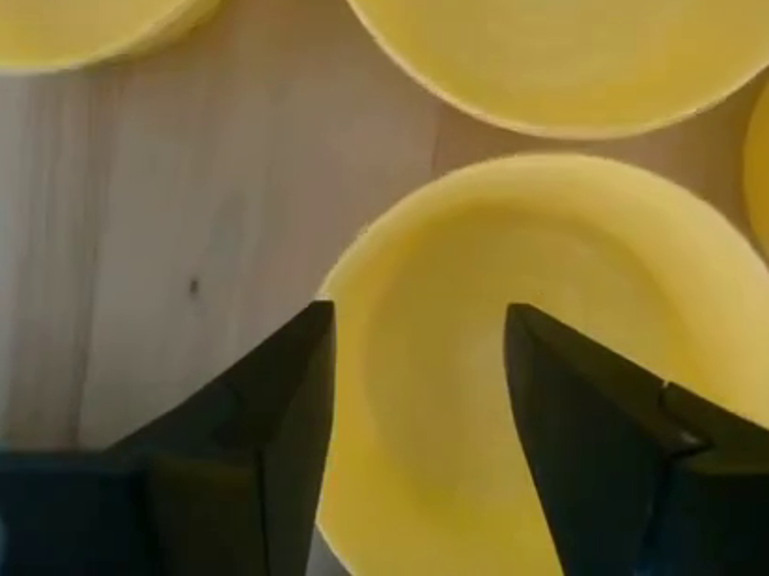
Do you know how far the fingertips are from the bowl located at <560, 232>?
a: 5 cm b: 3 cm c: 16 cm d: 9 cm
d
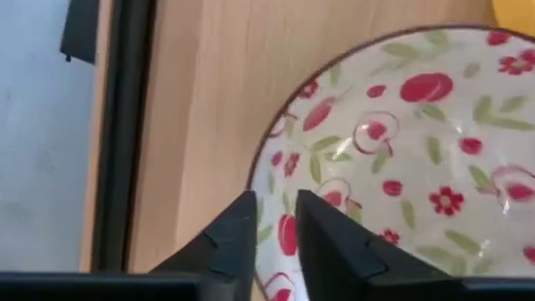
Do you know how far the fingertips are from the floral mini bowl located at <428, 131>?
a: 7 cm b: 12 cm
a
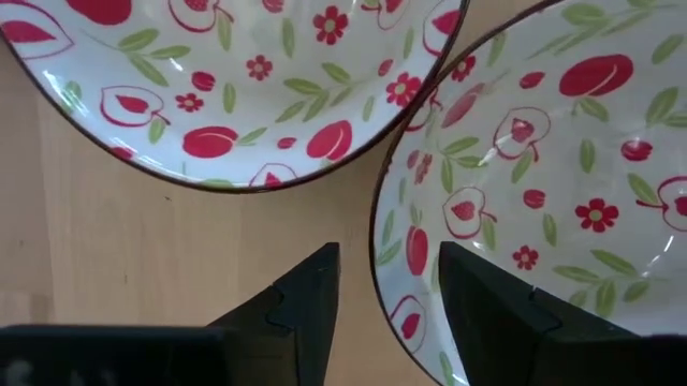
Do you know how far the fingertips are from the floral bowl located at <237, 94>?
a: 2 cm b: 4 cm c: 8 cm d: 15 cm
c
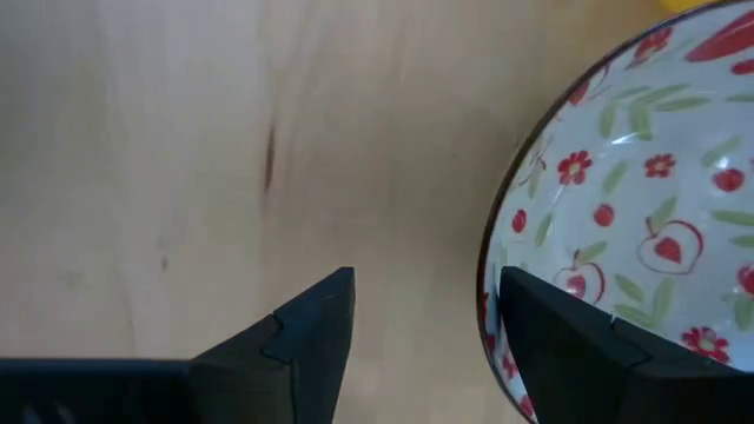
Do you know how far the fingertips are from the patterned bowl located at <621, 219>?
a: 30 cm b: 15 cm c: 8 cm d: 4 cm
c
